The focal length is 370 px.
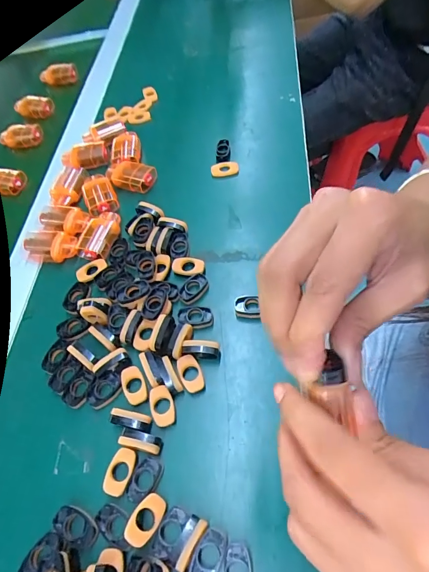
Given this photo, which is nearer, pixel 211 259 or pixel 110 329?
pixel 110 329

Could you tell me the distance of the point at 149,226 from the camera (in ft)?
1.304

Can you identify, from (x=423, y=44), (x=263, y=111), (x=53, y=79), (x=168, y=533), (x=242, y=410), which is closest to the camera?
(x=168, y=533)

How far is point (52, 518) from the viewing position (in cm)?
27.0

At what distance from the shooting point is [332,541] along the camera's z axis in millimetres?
137

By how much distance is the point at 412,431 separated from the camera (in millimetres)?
321

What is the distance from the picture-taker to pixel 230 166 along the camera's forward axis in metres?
0.449

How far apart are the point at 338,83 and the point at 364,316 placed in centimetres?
75.6

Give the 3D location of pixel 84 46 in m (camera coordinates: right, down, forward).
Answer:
(-0.231, -0.424, 0.653)

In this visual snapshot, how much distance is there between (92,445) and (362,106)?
833 millimetres

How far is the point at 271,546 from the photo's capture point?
0.252 meters

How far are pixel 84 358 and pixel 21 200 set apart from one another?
284 millimetres

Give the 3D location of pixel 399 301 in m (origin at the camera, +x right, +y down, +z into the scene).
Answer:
(0.086, 0.007, 0.172)

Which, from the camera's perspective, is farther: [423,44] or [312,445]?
[423,44]

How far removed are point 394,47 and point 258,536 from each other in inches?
32.84

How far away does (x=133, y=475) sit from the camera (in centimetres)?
27.9

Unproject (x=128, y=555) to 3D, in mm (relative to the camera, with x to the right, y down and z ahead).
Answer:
(-59, 184, 251)

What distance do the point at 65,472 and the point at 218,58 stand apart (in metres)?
0.624

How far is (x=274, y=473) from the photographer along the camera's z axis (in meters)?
0.277

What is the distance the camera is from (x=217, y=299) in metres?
0.357

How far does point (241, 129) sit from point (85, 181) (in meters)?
0.214

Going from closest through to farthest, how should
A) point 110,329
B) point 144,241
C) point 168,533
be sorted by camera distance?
point 168,533, point 110,329, point 144,241

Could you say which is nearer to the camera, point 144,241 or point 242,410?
point 242,410
